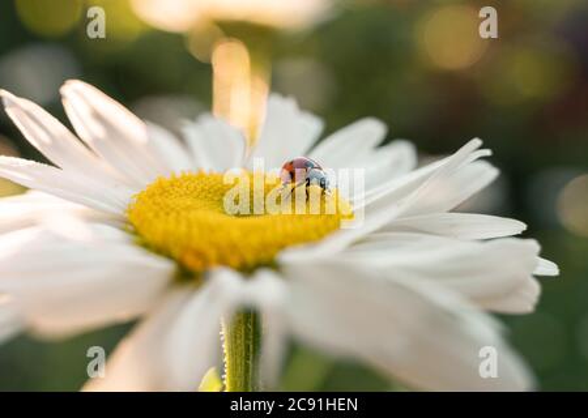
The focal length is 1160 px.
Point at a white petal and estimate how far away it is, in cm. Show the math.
Pixel: (399, 327)
Edges: (292, 288), (529, 376)
Size in pixels = √((529 − 292)² + (376 − 288)²) = 253 px
True size ≈ 2.6 cm
Depth = focal length × true size ÷ size in pixels = 1160 × 2.6 ÷ 253 = 11.9 cm
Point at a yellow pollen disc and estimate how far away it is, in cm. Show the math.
Pixel: (222, 233)
Edges: (128, 217), (350, 217)
Size in pixels = 350 − 128 = 222 px
True size ≈ 2.7 cm
Depth = focal length × true size ÷ size in pixels = 1160 × 2.7 ÷ 222 = 14.1 cm
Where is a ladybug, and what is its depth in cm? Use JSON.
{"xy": [303, 174], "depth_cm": 16.0}
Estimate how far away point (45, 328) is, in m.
0.115
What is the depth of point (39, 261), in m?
0.127
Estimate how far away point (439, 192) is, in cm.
15.8
